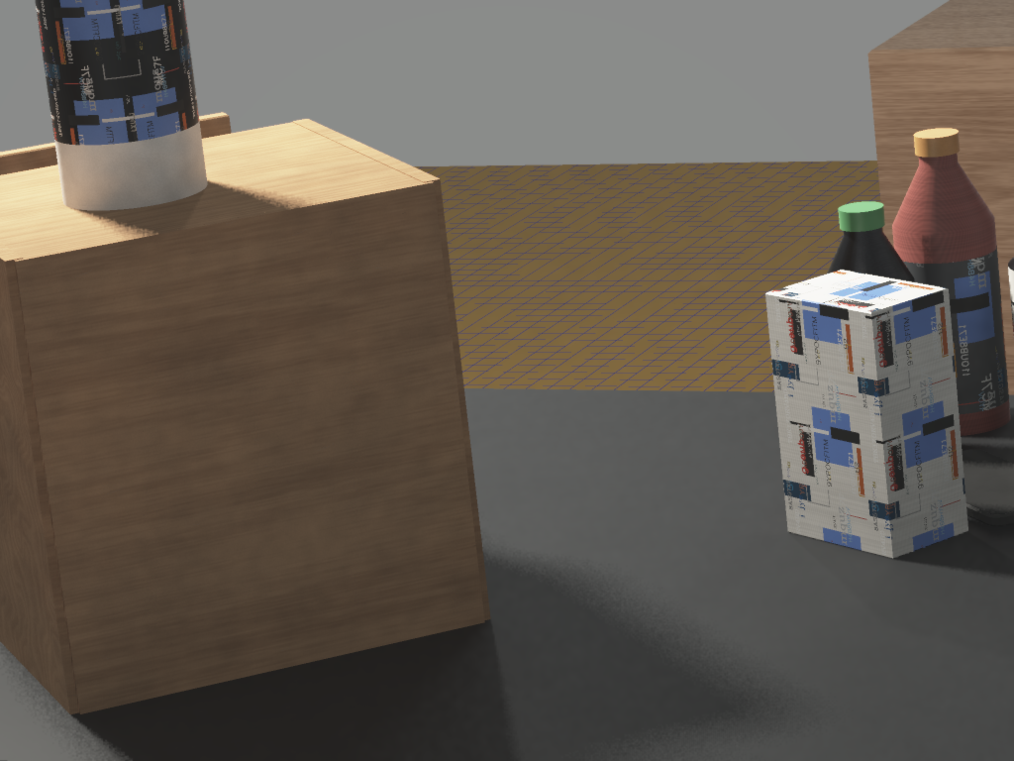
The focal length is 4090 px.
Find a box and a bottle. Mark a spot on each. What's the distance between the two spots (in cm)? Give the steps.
Box: pixel (867, 412), depth ~ 250.7 cm
Bottle: pixel (961, 263), depth ~ 273.4 cm
Gap in the image plane ~ 12.8 cm
Depth gap = 273.4 - 250.7 = 22.7 cm
Total distance = sqrt(gap in the image plane**2 + depth gap**2) = sqrt(12.8**2 + 22.7**2) = 26.1 cm
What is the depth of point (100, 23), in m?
2.411
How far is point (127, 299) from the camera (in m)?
2.364
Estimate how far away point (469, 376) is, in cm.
636.7
